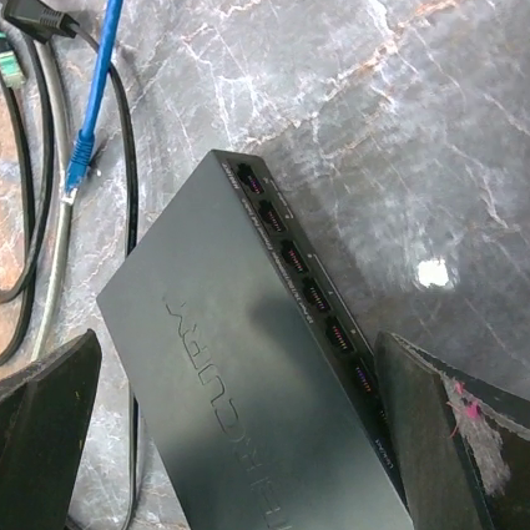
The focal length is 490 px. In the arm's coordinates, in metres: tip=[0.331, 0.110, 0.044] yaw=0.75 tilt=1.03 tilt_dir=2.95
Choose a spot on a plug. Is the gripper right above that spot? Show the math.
Plug: pixel (25, 10)
Going straight down, the gripper lands at: (262, 341)
Gap right in the image ≈ -0.160 m
Gap up in the image ≈ 0.151 m
Image right, in the arm's axes = (cos(yaw), sin(yaw)) = (cos(0.75), sin(0.75)) = (0.732, 0.682)
Image up, in the arm's axes = (-sin(yaw), cos(yaw)) = (-0.682, 0.732)
Move = gap right × image right + gap up × image up = -0.160 × (0.732, 0.682) + 0.151 × (-0.682, 0.732) = (-0.220, 0.001) m
Goal = tip + move = (0.331, 0.110) + (-0.220, 0.001) = (0.111, 0.111) m
Length of the move = √((-0.220)² + 0.001²) = 0.220 m
Lined up (within 0.02 m)? 0.220 ≥ 0.02, so no
